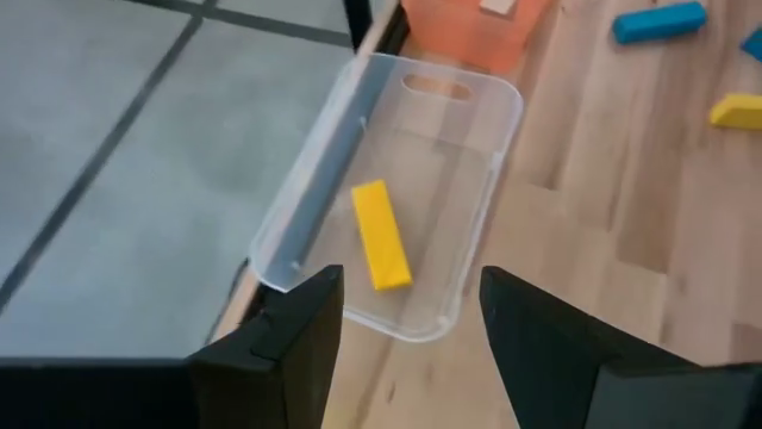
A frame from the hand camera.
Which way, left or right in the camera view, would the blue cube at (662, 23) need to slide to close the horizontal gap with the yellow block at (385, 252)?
Left
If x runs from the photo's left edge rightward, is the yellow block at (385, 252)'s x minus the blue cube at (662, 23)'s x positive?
No
